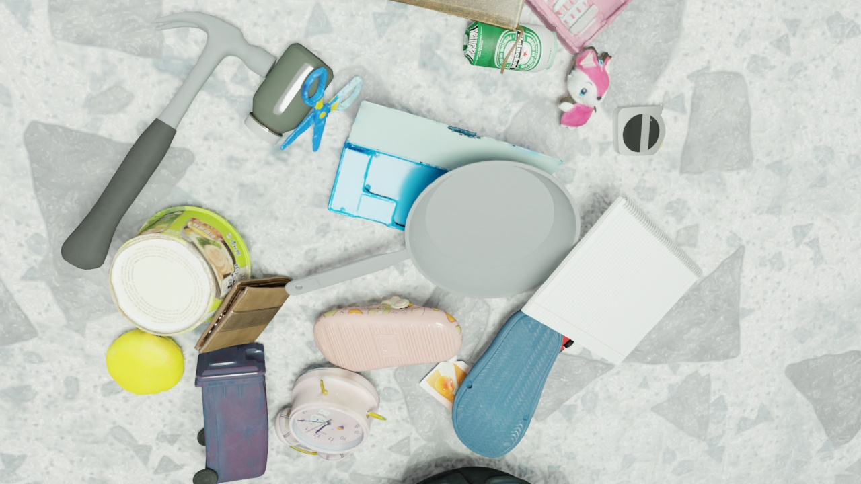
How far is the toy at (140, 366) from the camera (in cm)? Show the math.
Edge pixels: (105, 361), (184, 361)
Real size parallel to the image plane ≈ 10.0 cm
Apparent size = 184 - 105 = 79 px
Focal length ≈ 620 px
Depth = focal length · real size / apparent size = 620 · 10.0 / 79 = 78.5 cm
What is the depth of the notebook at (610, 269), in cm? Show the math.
Edge pixels: (658, 227), (561, 335)
Real size parallel to the image plane ≈ 18.7 cm
Apparent size = √((658 - 561)² + (335 - 227)²) = 145 px
Depth = focal length · real size / apparent size = 620 · 18.7 / 145 = 80.0 cm
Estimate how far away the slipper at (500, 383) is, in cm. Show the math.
Edge pixels: (542, 323), (469, 450)
Real size parallel to the image plane ≈ 19.4 cm
Apparent size = √((542 - 469)² + (450 - 323)²) = 146 px
Depth = focal length · real size / apparent size = 620 · 19.4 / 146 = 82.4 cm
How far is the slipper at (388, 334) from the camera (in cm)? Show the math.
Edge pixels: (315, 342), (460, 326)
Real size parallel to the image plane ≈ 18.5 cm
Apparent size = √((460 - 315)² + (342 - 326)²) = 146 px
Depth = focal length · real size / apparent size = 620 · 18.5 / 146 = 78.6 cm
